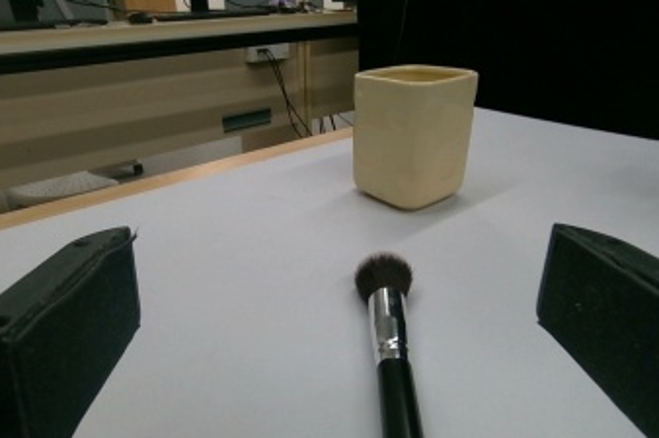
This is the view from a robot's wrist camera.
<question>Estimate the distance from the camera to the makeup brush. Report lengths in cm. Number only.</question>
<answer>25.0</answer>
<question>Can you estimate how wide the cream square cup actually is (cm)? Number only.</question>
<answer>9.7</answer>
